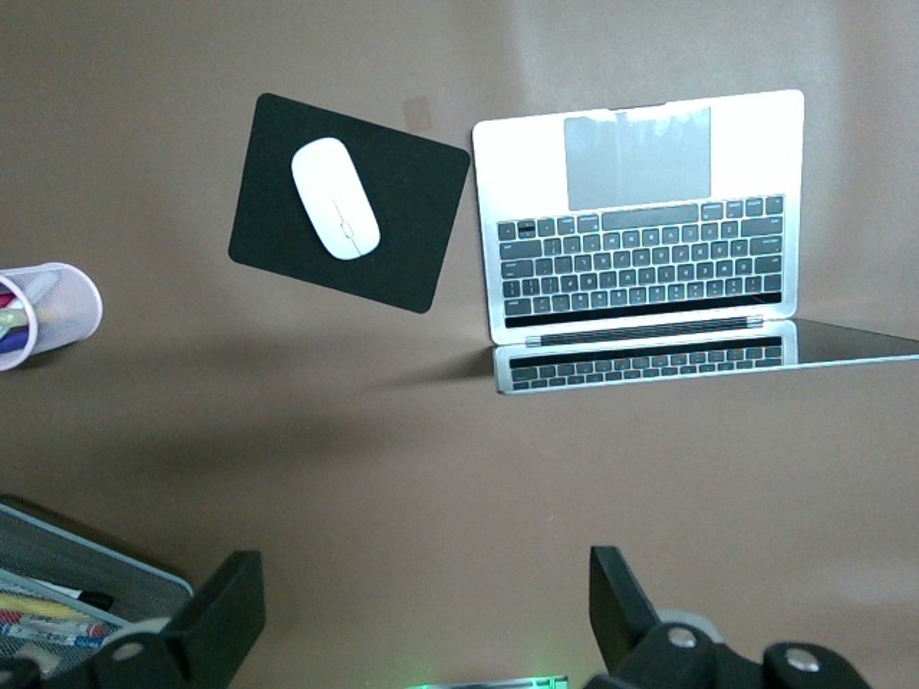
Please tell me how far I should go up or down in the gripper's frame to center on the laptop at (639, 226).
0.148 m up
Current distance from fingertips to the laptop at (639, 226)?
0.442 m
